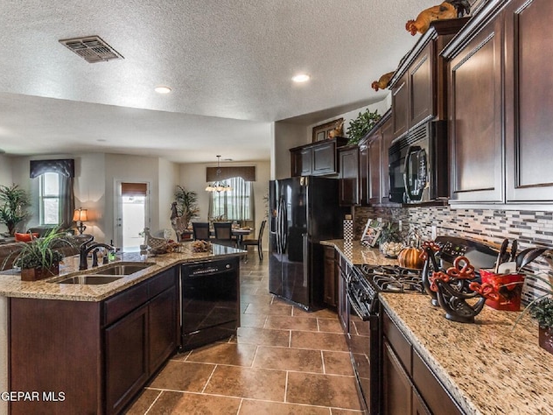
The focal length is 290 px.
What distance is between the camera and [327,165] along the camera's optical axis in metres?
4.02

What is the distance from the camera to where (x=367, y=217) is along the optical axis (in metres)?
3.94

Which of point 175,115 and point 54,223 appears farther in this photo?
point 54,223

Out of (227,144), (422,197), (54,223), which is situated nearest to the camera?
(422,197)

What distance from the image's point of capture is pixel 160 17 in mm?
1888

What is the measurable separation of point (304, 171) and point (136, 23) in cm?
291

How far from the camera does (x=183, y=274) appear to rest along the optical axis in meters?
2.66

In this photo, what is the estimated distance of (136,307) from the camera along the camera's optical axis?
81.1 inches

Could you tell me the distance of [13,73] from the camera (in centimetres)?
263

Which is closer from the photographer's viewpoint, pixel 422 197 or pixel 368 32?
pixel 422 197

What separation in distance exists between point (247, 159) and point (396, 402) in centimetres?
745

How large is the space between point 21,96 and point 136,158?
14.1 ft

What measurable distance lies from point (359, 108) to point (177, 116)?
264 centimetres

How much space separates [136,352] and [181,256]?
3.04 feet

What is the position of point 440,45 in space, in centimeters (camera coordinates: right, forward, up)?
(84, 149, 84)

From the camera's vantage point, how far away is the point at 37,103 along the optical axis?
376 centimetres

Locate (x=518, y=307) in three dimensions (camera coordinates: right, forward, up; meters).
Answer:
(1.10, 1.31, -0.46)

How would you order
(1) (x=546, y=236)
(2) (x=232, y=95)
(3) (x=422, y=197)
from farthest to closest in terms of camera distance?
(2) (x=232, y=95) → (3) (x=422, y=197) → (1) (x=546, y=236)

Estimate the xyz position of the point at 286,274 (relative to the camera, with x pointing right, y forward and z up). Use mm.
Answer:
(140, 4003, -925)

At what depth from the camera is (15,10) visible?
5.85 feet

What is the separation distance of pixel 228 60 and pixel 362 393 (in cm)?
275

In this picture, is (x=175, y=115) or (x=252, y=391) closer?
(x=252, y=391)

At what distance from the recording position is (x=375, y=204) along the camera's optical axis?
3.11 m
